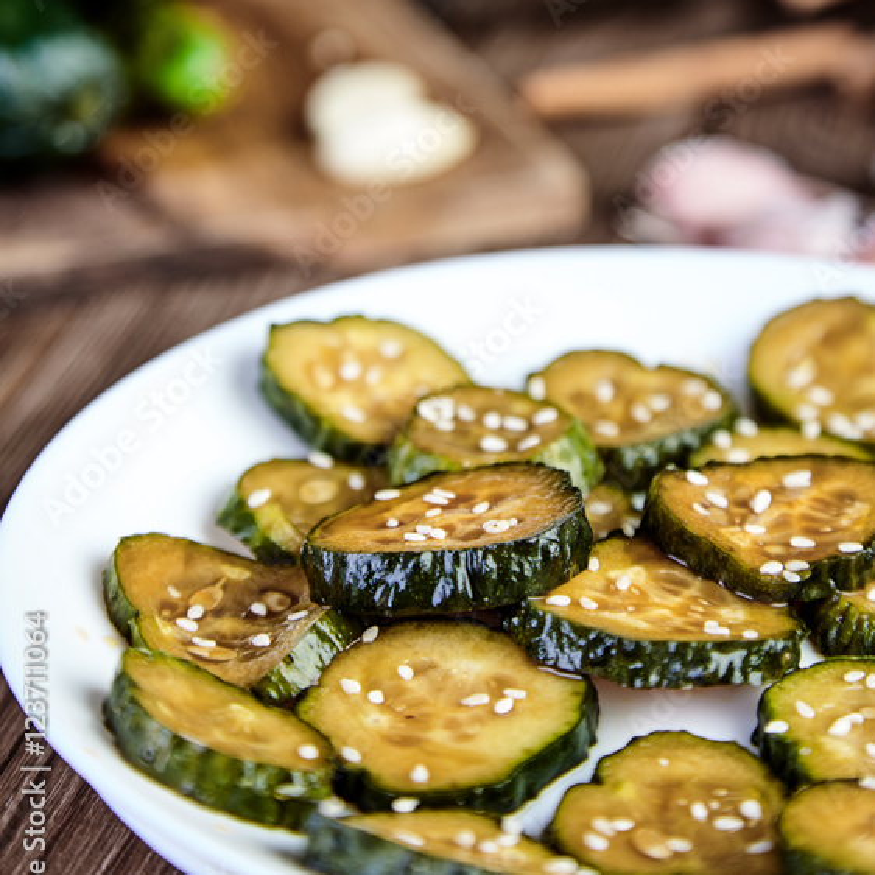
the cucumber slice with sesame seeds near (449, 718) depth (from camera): 315 millimetres
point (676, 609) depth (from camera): 331 millimetres
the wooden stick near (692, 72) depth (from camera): 527 millimetres
